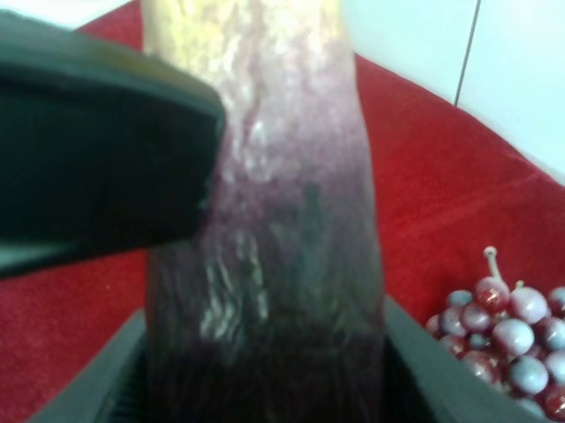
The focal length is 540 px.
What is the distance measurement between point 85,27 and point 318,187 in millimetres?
592

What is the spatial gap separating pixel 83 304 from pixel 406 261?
0.226 m

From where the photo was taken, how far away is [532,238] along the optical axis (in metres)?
0.382

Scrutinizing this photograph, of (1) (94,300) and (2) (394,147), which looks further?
(2) (394,147)

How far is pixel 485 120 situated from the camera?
0.471 metres

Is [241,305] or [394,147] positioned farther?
[394,147]

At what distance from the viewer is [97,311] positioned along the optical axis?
1.223ft

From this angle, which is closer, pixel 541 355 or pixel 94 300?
pixel 541 355

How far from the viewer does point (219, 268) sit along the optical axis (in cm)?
8.9

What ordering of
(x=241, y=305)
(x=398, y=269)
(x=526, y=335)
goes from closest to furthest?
(x=241, y=305)
(x=526, y=335)
(x=398, y=269)

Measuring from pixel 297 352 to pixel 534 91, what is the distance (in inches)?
17.08

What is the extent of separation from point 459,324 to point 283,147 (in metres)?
0.242

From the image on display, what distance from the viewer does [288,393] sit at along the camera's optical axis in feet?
0.294

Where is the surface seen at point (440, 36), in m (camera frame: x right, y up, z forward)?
(0.137, 0.167, 0.488)

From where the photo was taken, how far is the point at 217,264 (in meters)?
0.089

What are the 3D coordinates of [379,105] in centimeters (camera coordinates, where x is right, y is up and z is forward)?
(8.1, 10.5, 48.3)

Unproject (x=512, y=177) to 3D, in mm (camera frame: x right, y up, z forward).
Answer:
(173, 35, 419)

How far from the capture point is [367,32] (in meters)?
0.546

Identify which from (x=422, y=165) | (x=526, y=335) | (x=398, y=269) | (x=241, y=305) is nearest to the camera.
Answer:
(x=241, y=305)

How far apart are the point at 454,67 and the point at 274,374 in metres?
0.457

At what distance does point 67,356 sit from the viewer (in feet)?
1.158

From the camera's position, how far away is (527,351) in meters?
0.274
